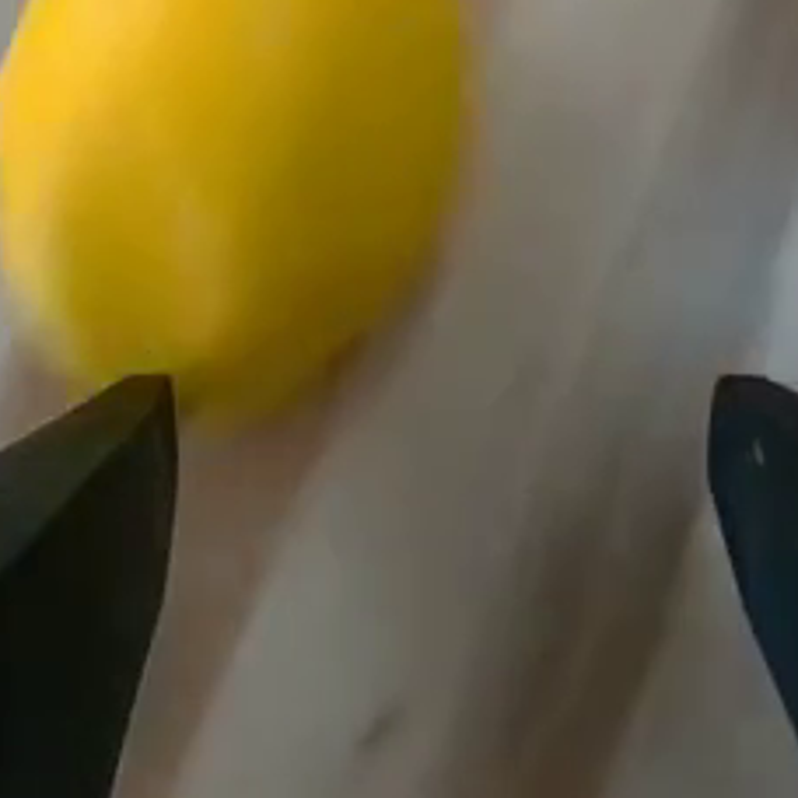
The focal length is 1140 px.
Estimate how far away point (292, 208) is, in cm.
11.0
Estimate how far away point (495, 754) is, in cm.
12.1
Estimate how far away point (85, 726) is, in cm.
8.0
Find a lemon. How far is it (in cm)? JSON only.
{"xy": [232, 99], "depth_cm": 10.8}
